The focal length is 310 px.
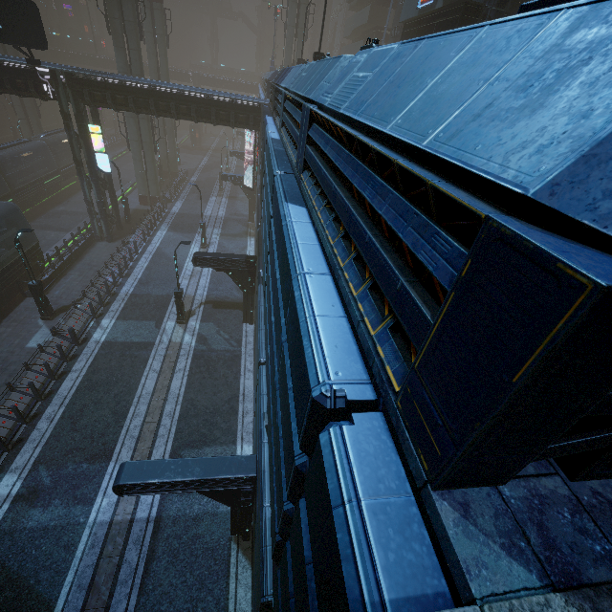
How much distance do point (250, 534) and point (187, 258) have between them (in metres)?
21.5

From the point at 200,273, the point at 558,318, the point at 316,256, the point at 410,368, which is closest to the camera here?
the point at 558,318

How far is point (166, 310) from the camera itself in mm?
20609

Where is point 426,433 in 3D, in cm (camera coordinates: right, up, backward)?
(60, -64, -152)

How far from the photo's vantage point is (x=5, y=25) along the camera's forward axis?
53.2 feet

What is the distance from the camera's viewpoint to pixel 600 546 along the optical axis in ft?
4.52

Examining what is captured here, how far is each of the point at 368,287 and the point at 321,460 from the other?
134cm

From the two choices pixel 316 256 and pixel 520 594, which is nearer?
pixel 520 594

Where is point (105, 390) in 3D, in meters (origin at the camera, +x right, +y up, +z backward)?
(-9.90, -4.18, -15.12)

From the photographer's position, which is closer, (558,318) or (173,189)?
(558,318)

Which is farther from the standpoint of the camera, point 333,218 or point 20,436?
point 20,436

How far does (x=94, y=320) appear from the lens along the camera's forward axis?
1878cm

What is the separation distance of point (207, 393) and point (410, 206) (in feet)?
52.3

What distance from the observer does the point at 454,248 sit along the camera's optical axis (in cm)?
148

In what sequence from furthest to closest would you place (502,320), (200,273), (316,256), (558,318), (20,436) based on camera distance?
(200,273), (20,436), (316,256), (502,320), (558,318)

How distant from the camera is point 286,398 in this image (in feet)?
11.2

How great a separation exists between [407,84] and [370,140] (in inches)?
20.9

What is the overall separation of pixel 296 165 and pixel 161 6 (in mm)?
41913

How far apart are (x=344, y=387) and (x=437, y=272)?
1.02m

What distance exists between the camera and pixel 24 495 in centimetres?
1120

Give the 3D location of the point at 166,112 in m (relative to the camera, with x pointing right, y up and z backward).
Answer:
(-9.88, 13.74, -21.72)

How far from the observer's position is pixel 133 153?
102 ft

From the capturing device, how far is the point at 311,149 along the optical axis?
16.7 ft
